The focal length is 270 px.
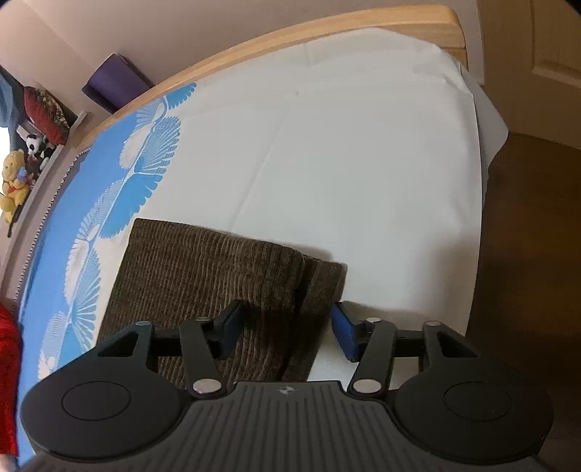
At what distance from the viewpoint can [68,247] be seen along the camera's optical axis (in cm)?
49.4

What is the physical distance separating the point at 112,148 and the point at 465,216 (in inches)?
30.69

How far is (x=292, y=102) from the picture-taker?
0.280 meters

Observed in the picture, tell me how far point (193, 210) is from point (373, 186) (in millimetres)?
190

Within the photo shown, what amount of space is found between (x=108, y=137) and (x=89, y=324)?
649mm

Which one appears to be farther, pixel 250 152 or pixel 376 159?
pixel 250 152

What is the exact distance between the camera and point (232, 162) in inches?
11.21

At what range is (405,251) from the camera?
0.165 metres

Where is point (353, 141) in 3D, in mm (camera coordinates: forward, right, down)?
(218, 55, -89)

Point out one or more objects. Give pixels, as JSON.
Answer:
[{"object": "floor", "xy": [526, 217]}]

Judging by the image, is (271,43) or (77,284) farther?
(77,284)

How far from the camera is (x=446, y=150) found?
175 mm

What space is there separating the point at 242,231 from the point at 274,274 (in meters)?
0.085

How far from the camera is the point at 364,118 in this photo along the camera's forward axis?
0.733 feet

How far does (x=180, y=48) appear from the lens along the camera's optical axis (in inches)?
29.74

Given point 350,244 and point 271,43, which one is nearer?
point 350,244

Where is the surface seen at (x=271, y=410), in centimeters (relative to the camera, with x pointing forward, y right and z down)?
(5.0, -0.4, 3.6)

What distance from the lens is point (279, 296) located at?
160 mm
